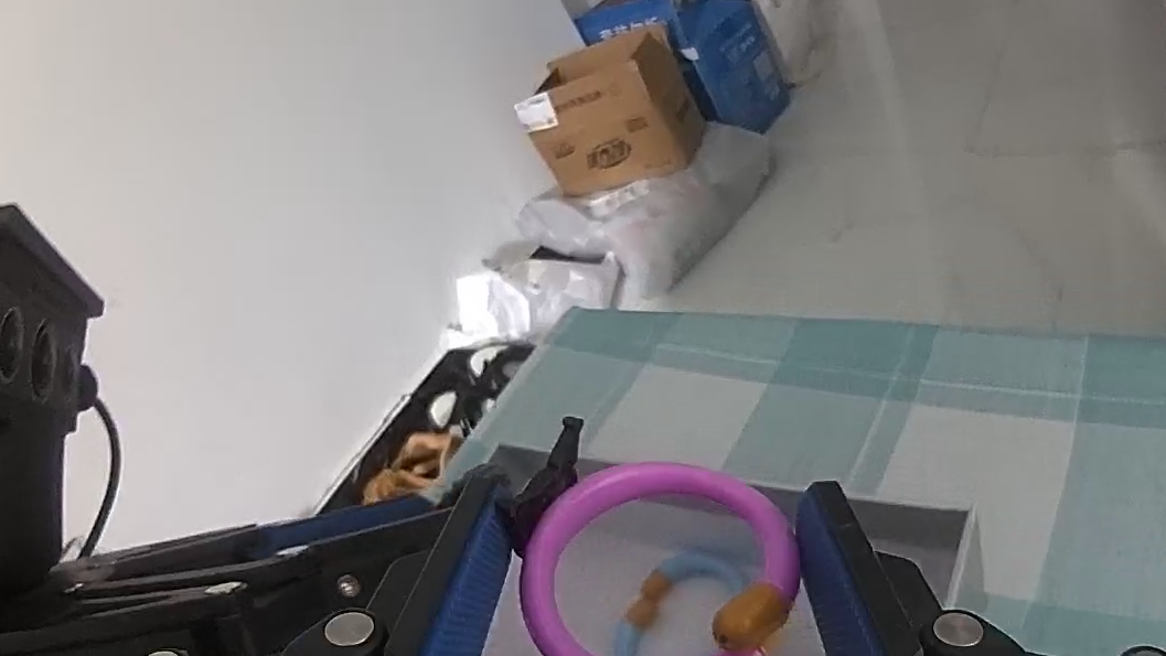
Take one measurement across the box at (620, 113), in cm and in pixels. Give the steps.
Real size ≈ 29.1 cm
Edges: (537, 147), (686, 87)
Size in pixels = √((686 - 537)² + (147 - 87)²) = 161 px
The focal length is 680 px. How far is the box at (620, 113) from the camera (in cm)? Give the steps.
Depth = focal length × real size / size in pixels = 680 × 29.1 / 161 = 122.9 cm
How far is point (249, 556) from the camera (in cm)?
16.8
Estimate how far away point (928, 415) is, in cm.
26.0
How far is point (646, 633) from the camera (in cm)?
23.8
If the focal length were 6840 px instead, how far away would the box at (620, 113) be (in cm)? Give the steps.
Depth = focal length × real size / size in pixels = 6840 × 29.1 / 161 = 1236.3 cm
